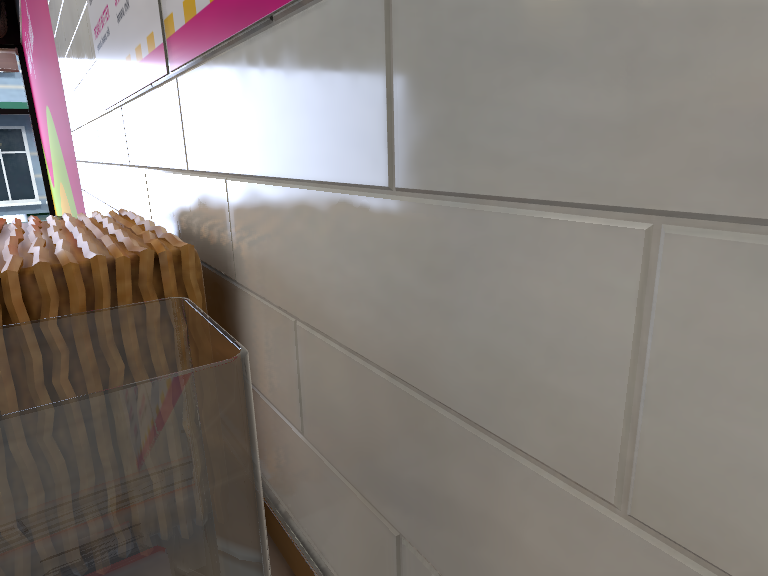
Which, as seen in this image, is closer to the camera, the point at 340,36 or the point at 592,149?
the point at 592,149

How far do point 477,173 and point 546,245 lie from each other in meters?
0.04

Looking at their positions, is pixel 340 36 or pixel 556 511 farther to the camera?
pixel 340 36

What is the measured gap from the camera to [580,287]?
0.18 m

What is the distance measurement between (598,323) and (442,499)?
0.14 meters

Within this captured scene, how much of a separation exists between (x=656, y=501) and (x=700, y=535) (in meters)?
0.01

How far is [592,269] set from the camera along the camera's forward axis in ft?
0.56

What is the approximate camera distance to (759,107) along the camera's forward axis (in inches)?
4.90

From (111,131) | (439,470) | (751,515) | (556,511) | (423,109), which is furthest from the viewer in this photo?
(111,131)

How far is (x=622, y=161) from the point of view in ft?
0.51

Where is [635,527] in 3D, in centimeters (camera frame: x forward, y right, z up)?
(17.5, 8.6, -8.2)

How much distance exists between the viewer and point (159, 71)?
0.60 m

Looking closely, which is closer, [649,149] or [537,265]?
[649,149]

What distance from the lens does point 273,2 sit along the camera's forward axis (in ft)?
1.06

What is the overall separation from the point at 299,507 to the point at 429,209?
33.7cm

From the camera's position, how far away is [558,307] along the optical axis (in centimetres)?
18.5

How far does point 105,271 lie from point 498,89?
377 millimetres

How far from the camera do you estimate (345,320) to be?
0.32 m

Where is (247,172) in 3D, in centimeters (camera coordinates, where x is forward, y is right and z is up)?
(42.5, -11.4, 9.6)

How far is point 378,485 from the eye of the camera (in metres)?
0.32

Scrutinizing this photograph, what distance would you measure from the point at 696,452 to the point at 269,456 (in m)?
0.43

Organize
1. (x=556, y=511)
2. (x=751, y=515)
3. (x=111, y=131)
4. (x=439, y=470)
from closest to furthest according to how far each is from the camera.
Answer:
(x=751, y=515), (x=556, y=511), (x=439, y=470), (x=111, y=131)

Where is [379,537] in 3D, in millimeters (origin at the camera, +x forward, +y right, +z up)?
(336, -3, -164)
